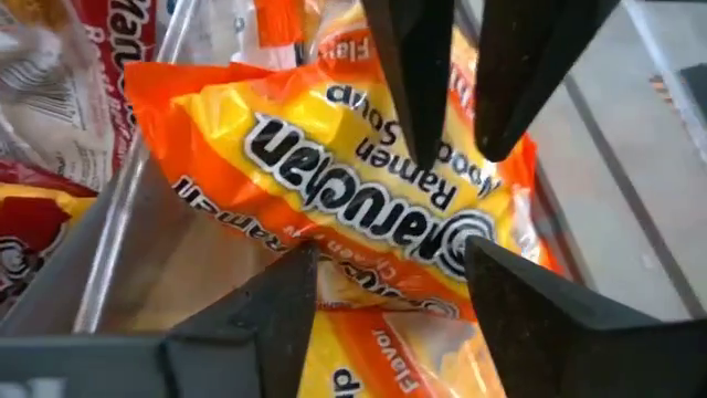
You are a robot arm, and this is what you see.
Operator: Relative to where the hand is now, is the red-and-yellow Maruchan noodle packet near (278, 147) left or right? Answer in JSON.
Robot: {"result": "left"}
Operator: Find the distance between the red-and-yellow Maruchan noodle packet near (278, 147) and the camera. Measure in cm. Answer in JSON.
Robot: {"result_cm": 9.8}
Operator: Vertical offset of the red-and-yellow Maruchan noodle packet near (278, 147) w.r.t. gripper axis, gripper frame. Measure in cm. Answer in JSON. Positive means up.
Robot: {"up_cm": 3.4}
